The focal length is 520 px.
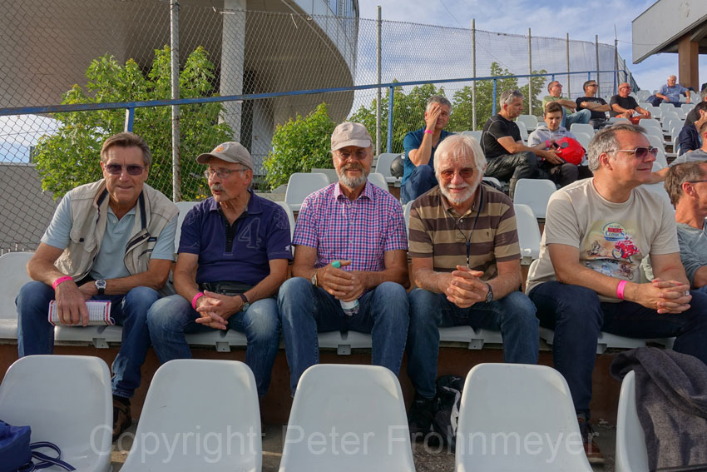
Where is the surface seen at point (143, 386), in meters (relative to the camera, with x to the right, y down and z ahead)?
(-0.93, 0.66, 2.31)

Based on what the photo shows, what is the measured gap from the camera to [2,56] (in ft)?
24.8

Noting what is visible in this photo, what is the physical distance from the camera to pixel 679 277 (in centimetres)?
224

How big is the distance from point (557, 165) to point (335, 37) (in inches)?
172

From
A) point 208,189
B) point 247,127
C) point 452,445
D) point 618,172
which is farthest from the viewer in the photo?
point 247,127

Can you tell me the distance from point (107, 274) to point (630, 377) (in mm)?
2154

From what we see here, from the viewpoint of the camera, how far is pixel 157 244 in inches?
95.8

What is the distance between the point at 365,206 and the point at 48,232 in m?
1.44

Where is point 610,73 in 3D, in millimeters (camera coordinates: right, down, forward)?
(6645, -4186, 13531)

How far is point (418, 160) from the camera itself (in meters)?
3.70

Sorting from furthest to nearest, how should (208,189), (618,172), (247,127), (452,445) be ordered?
1. (247,127)
2. (208,189)
3. (618,172)
4. (452,445)

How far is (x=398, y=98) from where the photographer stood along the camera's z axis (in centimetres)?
615

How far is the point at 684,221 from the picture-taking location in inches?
98.8

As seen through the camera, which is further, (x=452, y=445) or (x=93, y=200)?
(x=93, y=200)

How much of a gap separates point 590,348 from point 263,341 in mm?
1250

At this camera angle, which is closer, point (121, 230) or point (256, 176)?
point (121, 230)

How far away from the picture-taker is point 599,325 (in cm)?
207

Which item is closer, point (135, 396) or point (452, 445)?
point (452, 445)

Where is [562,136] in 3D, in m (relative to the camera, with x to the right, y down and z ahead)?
(1.96, -0.93, 4.91)

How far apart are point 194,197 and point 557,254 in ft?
9.22

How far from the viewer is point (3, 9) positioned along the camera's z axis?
23.9 ft

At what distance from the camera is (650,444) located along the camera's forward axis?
148 centimetres

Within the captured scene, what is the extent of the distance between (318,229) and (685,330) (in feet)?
5.23
